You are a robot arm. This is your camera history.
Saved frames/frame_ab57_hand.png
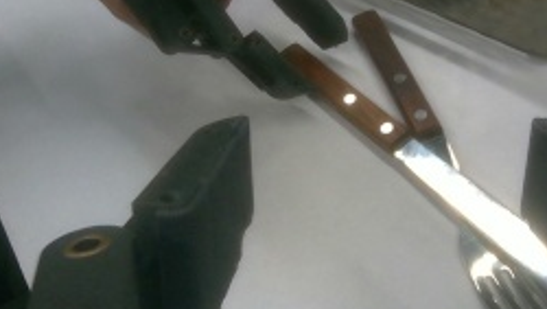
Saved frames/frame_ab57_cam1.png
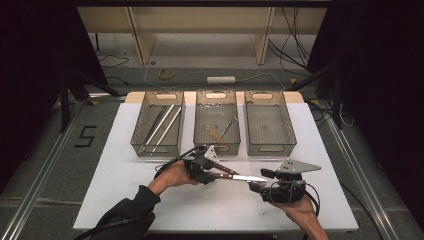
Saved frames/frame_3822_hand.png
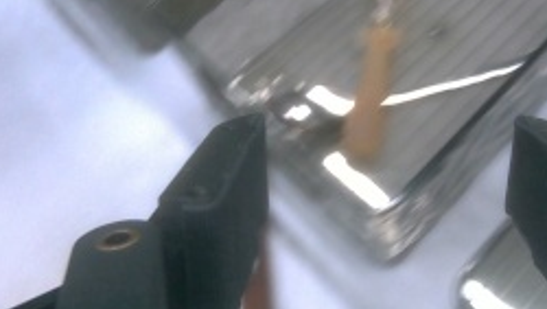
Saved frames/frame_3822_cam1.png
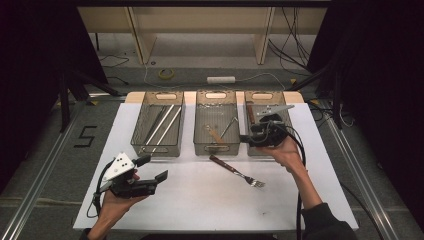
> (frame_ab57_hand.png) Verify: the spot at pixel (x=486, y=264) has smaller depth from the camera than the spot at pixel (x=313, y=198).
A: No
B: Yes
B
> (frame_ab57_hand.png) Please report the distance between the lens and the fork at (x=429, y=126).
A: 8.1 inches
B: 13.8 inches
A
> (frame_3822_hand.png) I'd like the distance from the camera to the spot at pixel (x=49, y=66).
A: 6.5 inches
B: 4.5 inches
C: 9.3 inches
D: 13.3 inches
D
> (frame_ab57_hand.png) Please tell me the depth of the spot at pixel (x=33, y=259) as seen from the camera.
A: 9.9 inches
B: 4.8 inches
A
